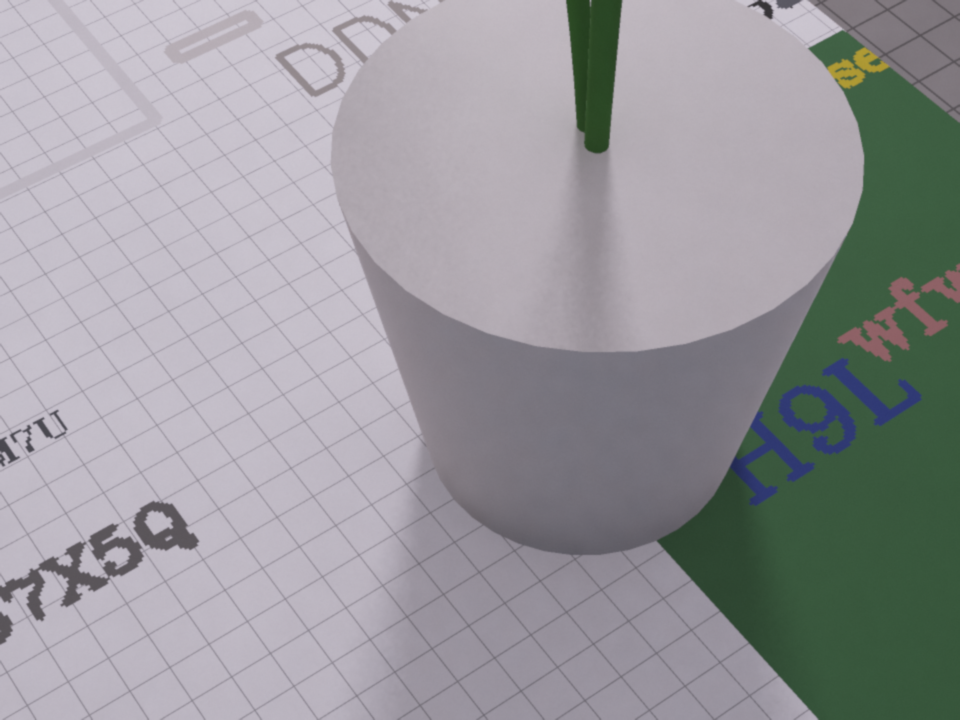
| the spot at pixel (505, 519) depth from viewpoint | 336 millimeters |
| farther from lens, the spot at pixel (681, 60) or the spot at pixel (185, 263) | The spot at pixel (185, 263) |
| farther of the spot at pixel (834, 390) and the spot at pixel (758, 7) | The spot at pixel (758, 7) |
| estimated depth of the spot at pixel (341, 180) | 293 millimeters |
